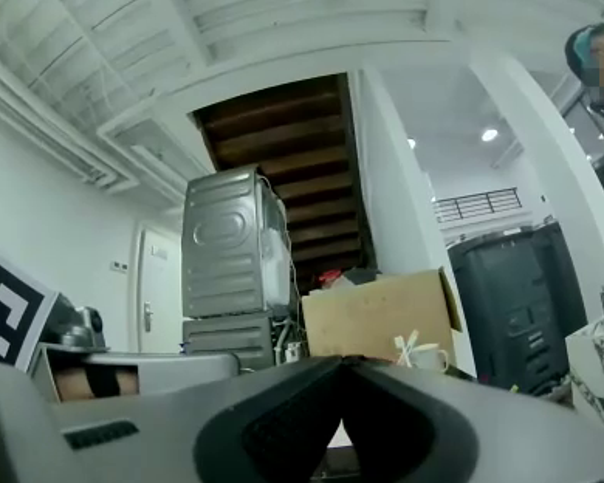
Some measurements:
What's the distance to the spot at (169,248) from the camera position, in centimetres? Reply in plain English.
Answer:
The z-distance from the camera to the spot at (169,248) is 297.7 cm.
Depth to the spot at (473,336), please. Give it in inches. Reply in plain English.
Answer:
The z-distance from the camera to the spot at (473,336) is 38.2 in.
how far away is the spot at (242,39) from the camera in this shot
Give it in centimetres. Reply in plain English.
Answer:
The range from the camera to the spot at (242,39) is 133.3 cm.
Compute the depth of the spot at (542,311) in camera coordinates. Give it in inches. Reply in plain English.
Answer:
In camera coordinates, the spot at (542,311) has a depth of 31.4 in.
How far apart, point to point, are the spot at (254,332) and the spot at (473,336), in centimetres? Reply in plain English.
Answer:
In the real scene, the spot at (254,332) and the spot at (473,336) are separated by 111.4 cm, point to point.
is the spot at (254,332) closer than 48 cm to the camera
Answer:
No
